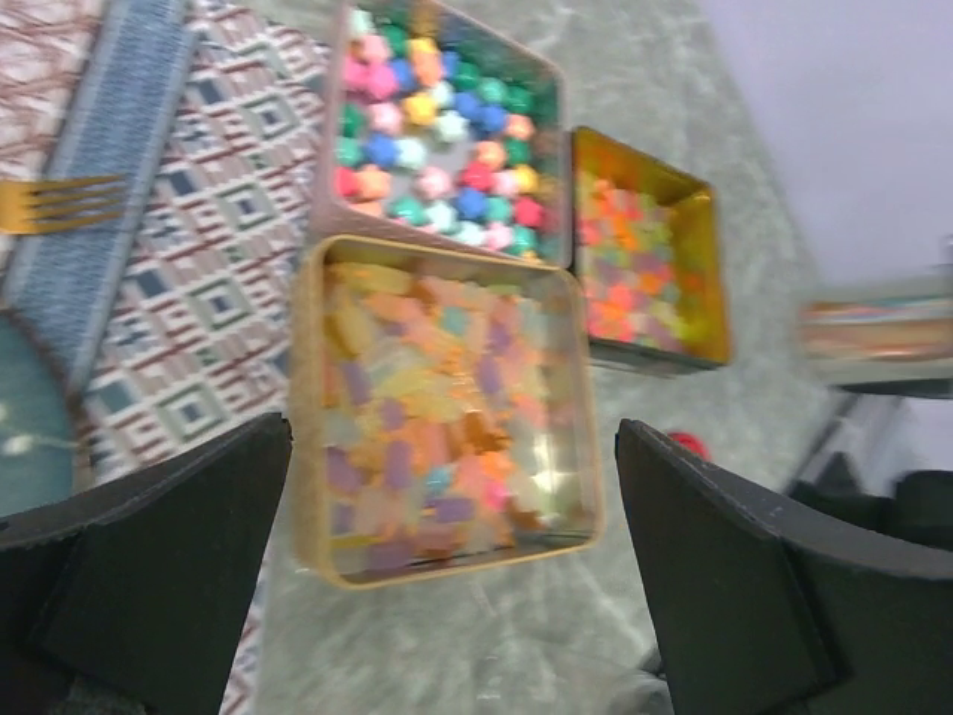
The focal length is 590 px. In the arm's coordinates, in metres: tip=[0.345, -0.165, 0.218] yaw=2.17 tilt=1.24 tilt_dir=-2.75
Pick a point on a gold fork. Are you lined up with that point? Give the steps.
Gold fork: at (34, 207)
Where the gripper would land, going straight down: (271, 484)
Offset right in the picture ≈ -0.130 m
Offset up in the picture ≈ 0.124 m
Picture right, in the arm's axes = (cos(yaw), sin(yaw)) = (cos(2.17), sin(2.17)) = (-0.564, 0.826)
Picture up, in the arm's axes = (-sin(yaw), cos(yaw)) = (-0.826, -0.564)
Move = offset right × picture right + offset up × picture up = -0.130 × (-0.564, 0.826) + 0.124 × (-0.826, -0.564) = (-0.029, -0.177) m
Goal = tip + move = (0.345, -0.165) + (-0.029, -0.177) = (0.316, -0.342) m
Distance to move = √((-0.029)² + (-0.177)²) = 0.179 m
Lined up (within 0.02 m)? 0.179 ≥ 0.02, so no
